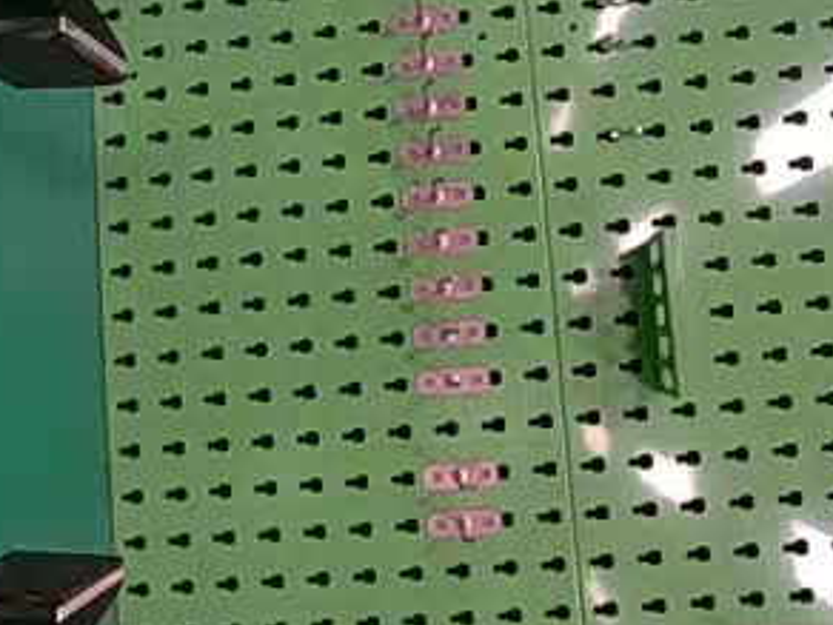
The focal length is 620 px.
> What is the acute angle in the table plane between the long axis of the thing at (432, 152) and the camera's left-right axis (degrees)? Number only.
3
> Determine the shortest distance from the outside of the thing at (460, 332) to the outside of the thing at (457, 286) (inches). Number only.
1.0
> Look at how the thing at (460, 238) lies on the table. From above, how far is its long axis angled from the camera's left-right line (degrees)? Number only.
0
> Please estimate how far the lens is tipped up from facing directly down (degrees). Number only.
6
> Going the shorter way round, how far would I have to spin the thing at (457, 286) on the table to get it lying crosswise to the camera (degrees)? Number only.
0
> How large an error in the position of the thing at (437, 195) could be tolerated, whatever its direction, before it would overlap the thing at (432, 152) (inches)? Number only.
0.8
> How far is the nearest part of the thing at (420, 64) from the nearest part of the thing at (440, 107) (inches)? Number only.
0.8
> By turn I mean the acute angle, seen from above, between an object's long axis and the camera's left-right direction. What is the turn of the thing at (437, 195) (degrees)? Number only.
1
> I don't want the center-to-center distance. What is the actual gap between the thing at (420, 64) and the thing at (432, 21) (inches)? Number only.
0.9
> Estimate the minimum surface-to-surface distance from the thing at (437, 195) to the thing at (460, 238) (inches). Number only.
0.8
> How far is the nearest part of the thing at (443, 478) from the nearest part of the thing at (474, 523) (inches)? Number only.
0.8
